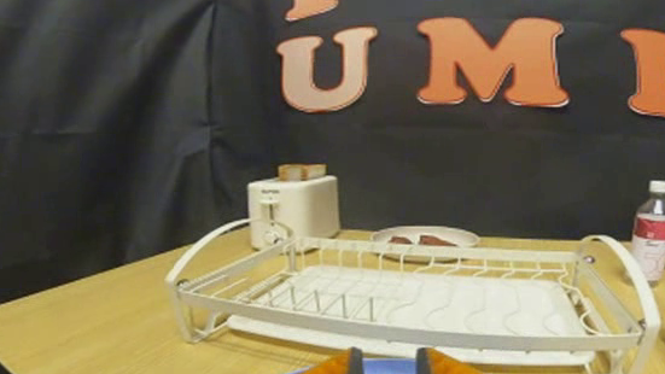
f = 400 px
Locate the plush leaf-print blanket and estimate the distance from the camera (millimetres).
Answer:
can't see any plush leaf-print blanket
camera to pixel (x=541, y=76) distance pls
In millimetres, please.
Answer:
724
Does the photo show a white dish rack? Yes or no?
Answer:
yes
